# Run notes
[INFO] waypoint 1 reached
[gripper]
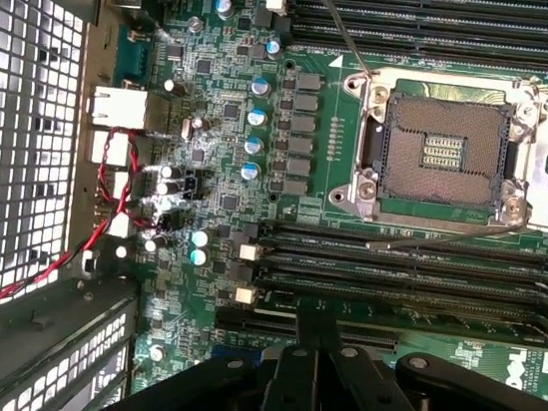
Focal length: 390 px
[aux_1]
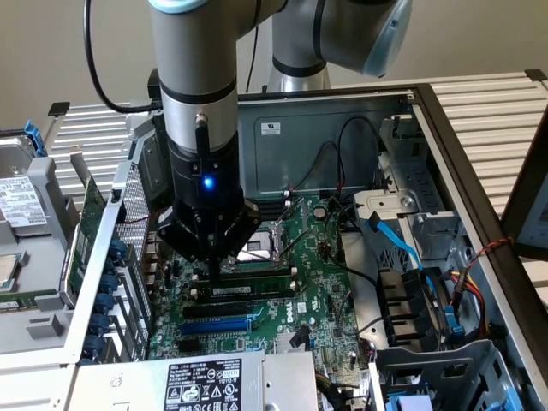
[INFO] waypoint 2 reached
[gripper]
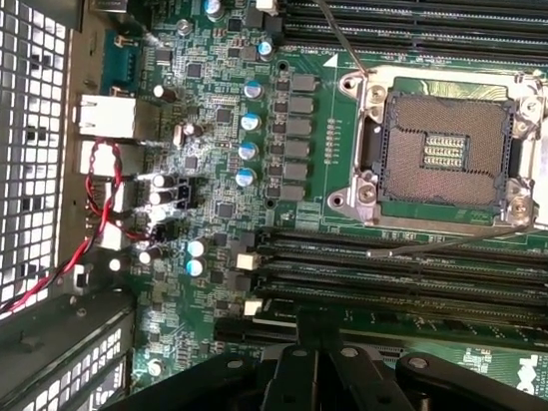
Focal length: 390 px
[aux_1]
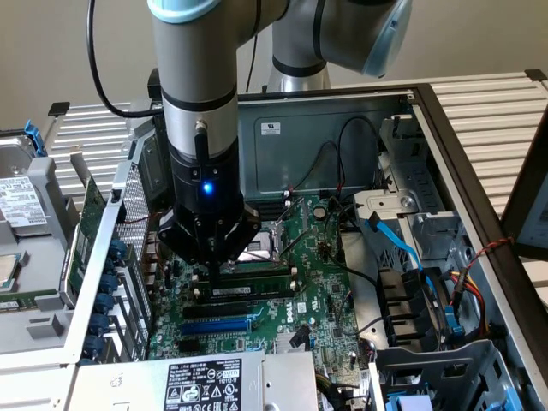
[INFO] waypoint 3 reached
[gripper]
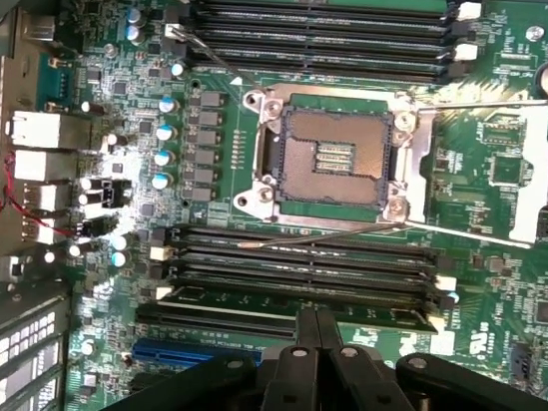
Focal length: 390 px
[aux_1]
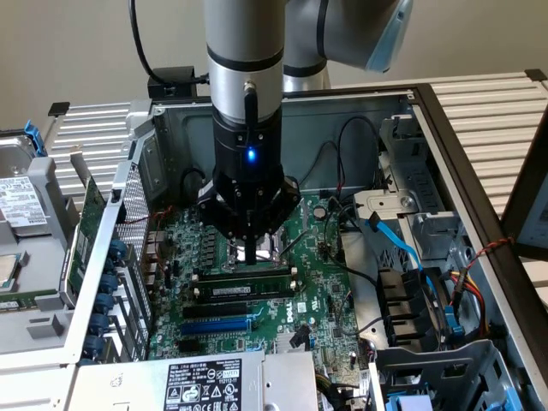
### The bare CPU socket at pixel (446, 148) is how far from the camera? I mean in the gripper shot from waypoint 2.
18.4 centimeters

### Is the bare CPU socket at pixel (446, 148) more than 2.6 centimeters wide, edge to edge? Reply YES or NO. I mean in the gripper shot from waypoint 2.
YES

